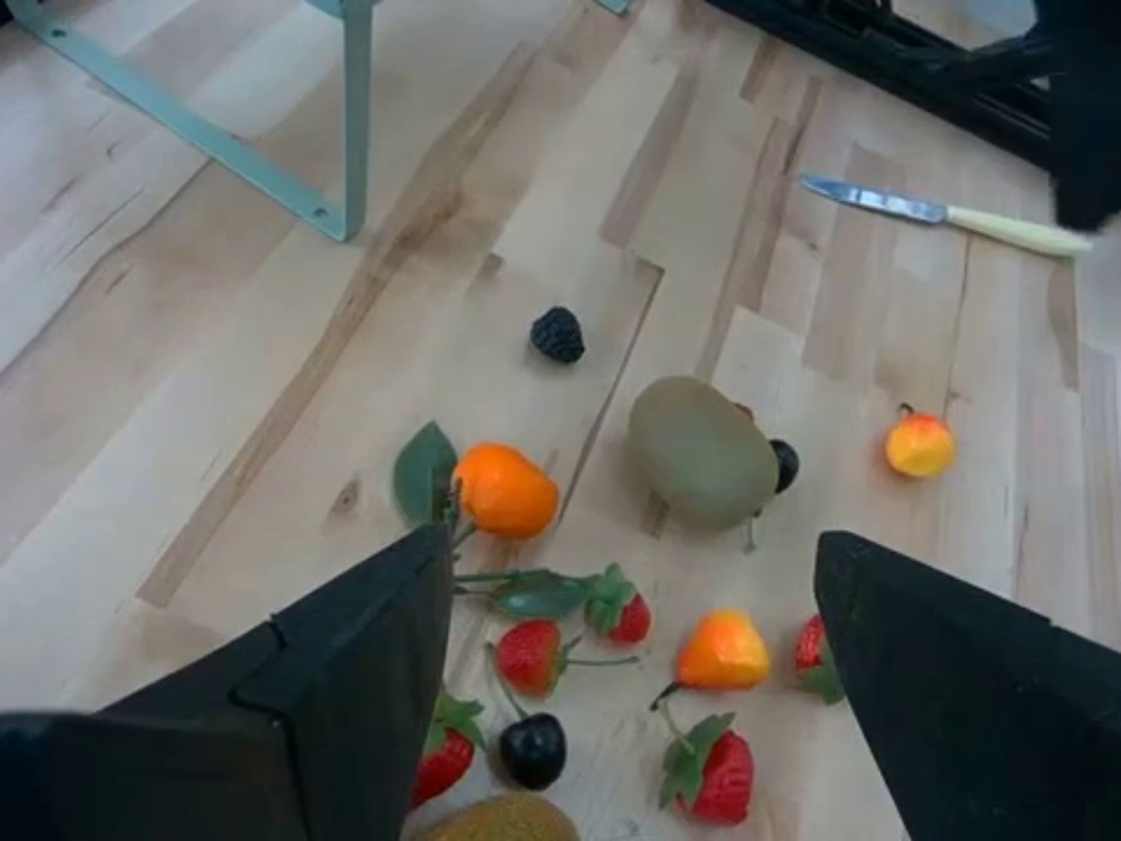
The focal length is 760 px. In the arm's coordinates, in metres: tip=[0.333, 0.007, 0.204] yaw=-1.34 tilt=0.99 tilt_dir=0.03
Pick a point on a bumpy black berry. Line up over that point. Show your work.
Bumpy black berry: at (556, 332)
Where the gripper would land: (449, 777)
Error right in the image ~ 0.031 m
Error up in the image ~ 0.193 m
Image right, in the arm's axes = (cos(yaw), sin(yaw)) = (cos(-1.34), sin(-1.34)) = (0.229, -0.973)
Image up, in the arm's axes = (-sin(yaw), cos(yaw)) = (0.973, 0.229)
Move = error right * image right + error up * image up = 0.031 * (0.229, -0.973) + 0.193 * (0.973, 0.229) = (0.195, 0.014) m
Target = tip + move = (0.333, 0.007) + (0.195, 0.014) = (0.528, 0.021) m
Length of the move = sqrt(0.195**2 + 0.014**2) = 0.196 m
Lined up to begin with (within 0.02 m)? 0.196 >= 0.02, so no
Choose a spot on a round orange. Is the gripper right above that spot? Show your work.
Round orange: at (505, 489)
Where the gripper would land: (449, 777)
Error right in the image ~ 0.008 m
Error up in the image ~ 0.097 m
Image right, in the arm's axes = (cos(yaw), sin(yaw)) = (cos(-1.34), sin(-1.34)) = (0.229, -0.973)
Image up, in the arm's axes = (-sin(yaw), cos(yaw)) = (0.973, 0.229)
Move = error right * image right + error up * image up = 0.008 * (0.229, -0.973) + 0.097 * (0.973, 0.229) = (0.096, 0.014) m
Target = tip + move = (0.333, 0.007) + (0.096, 0.014) = (0.429, 0.021) m
Length of the move = sqrt(0.096**2 + 0.014**2) = 0.097 m
Lined up (within 0.02 m)? 0.097 >= 0.02, so no
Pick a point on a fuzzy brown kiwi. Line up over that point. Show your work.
Fuzzy brown kiwi: at (701, 452)
Where the gripper would land: (449, 777)
Error right in the image ~ 0.089 m
Error up in the image ~ 0.124 m
Image right, in the arm's axes = (cos(yaw), sin(yaw)) = (cos(-1.34), sin(-1.34)) = (0.229, -0.973)
Image up, in the arm's axes = (-sin(yaw), cos(yaw)) = (0.973, 0.229)
Move = error right * image right + error up * image up = 0.089 * (0.229, -0.973) + 0.124 * (0.973, 0.229) = (0.141, -0.058) m
Target = tip + move = (0.333, 0.007) + (0.141, -0.058) = (0.474, -0.051) m
Length of the move = sqrt(0.141**2 + (-0.058)**2) = 0.152 m
Lined up to begin with (within 0.02 m)? 0.152 >= 0.02, so no
